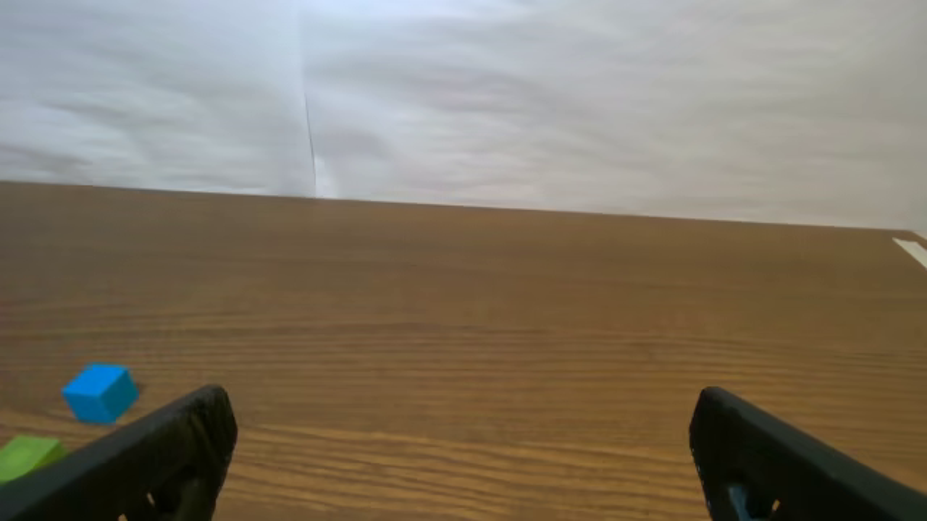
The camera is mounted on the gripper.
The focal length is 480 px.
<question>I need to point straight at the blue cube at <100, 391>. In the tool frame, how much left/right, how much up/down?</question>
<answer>Left by 23.9 cm / down by 14.4 cm</answer>
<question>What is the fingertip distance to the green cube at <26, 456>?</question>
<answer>About 29.8 cm</answer>
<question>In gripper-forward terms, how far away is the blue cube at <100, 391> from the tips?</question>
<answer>About 15.4 cm</answer>
